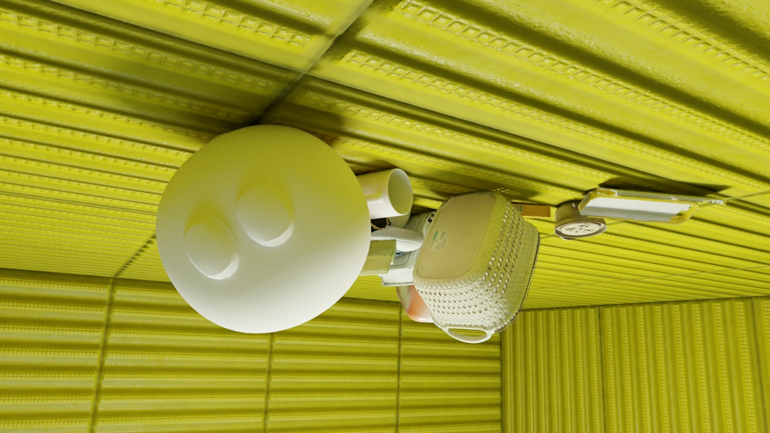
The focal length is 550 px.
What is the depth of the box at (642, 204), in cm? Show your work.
Opposite edges: (590, 191), (724, 204)
Physical size ≈ 22.9 cm
Size in pixels = √((724 − 590)² + (204 − 191)²) = 135 px
Distance = focal length × physical size / size in pixels = 550 × 22.9 / 135 = 93.3 cm
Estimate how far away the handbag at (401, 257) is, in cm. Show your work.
Opposite edges: (407, 215), (383, 286)
Physical size ≈ 15.9 cm
Size in pixels = √((407 − 383)² + (286 − 215)²) = 75 px
Distance = focal length × physical size / size in pixels = 550 × 15.9 / 75 = 116.6 cm
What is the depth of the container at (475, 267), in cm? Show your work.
Opposite edges: (475, 192), (475, 342)
Physical size ≈ 26.1 cm
Size in pixels = 342 − 192 = 150 px
Distance = focal length × physical size / size in pixels = 550 × 26.1 / 150 = 95.7 cm
